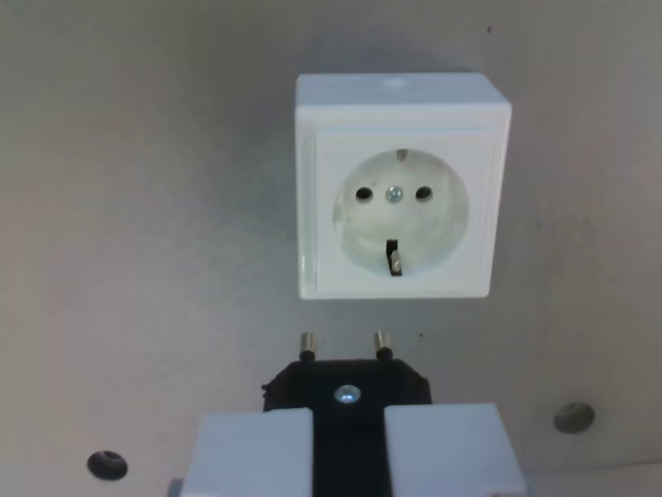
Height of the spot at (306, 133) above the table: 48 mm
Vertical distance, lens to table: 219 mm
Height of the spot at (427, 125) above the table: 48 mm
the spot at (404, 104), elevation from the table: 44 mm
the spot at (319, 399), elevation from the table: 127 mm
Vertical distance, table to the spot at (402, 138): 50 mm
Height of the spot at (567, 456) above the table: 0 mm
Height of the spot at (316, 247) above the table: 50 mm
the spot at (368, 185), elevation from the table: 34 mm
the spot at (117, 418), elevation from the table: 0 mm
